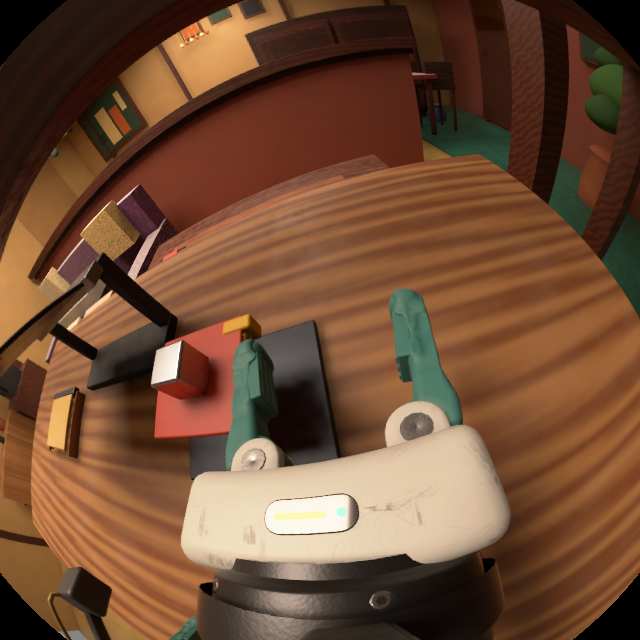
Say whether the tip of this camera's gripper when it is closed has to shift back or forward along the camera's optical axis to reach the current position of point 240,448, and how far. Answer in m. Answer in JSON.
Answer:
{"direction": "back", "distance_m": 0.051}

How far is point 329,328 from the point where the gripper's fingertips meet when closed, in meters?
0.080

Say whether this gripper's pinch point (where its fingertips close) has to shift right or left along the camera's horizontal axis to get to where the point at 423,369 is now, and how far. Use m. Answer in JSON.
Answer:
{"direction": "right", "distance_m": 0.031}

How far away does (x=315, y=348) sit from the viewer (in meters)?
0.188

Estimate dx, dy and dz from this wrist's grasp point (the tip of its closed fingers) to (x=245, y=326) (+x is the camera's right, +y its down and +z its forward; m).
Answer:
(-0.046, -0.003, 0.013)

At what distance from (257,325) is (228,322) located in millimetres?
18

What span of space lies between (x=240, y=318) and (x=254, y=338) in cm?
1.5

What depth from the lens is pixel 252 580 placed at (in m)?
0.023

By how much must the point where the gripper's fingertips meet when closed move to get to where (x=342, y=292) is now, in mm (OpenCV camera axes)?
(17, -31, 96)

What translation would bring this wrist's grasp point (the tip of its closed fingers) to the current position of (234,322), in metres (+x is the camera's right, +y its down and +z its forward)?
(-0.054, -0.005, 0.017)

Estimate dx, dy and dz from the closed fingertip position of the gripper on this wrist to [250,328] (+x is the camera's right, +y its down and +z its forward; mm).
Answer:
(-43, -2, 14)

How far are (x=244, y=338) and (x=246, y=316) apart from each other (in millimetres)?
13

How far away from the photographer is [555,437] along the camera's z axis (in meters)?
0.100

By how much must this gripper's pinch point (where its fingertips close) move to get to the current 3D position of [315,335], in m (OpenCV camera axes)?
(-0.007, 0.006, 0.071)

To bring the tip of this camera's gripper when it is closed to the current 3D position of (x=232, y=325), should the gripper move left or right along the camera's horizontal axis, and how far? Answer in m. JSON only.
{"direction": "left", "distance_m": 0.055}

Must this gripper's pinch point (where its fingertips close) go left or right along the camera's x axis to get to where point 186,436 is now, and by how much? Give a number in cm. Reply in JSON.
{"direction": "left", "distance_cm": 7.6}

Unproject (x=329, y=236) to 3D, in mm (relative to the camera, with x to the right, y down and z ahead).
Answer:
(11, -94, 266)

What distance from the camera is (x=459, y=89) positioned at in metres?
2.262

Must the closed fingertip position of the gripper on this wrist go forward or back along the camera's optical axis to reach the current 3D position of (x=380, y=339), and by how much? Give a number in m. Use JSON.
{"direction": "forward", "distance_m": 0.061}

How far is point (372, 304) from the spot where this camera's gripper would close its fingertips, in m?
0.092
